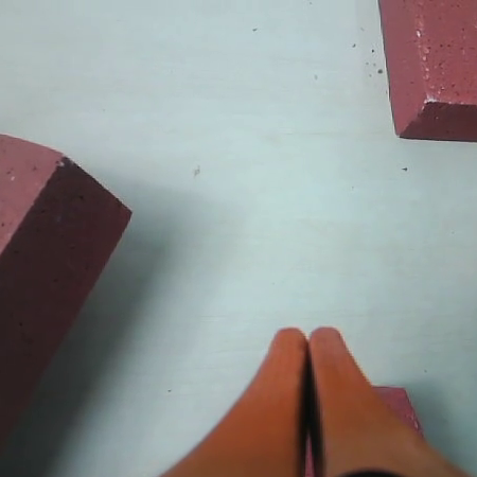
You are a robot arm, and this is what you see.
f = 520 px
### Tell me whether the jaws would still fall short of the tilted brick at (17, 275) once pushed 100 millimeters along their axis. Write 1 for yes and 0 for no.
0

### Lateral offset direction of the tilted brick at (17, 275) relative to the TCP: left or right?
left

